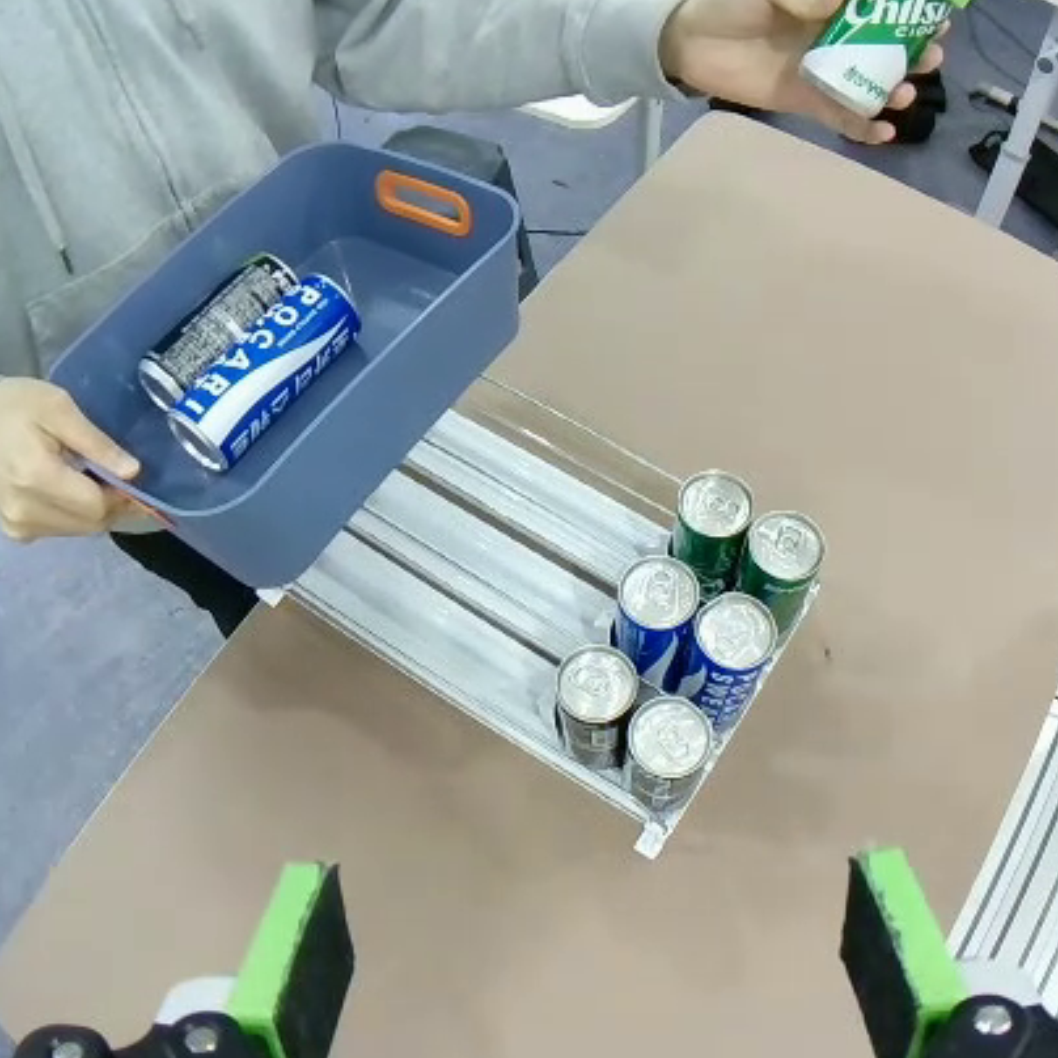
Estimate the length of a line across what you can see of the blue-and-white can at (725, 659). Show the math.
Real span: about 4.8 cm
Edge pixels: (692, 641), (759, 677)
Span in pixels = sqrt((759 - 692)^2 + (677 - 641)^2) = 76 px
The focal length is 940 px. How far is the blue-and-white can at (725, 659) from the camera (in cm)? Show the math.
Depth = focal length * real span / span in pixels = 940 * 4.8 / 76 = 59.4 cm
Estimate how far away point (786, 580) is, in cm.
60.2
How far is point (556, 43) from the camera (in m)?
0.556
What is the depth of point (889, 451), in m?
0.814
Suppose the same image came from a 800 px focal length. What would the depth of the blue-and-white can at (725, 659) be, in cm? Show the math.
Depth = focal length * real span / span in pixels = 800 * 4.8 / 76 = 50.5 cm
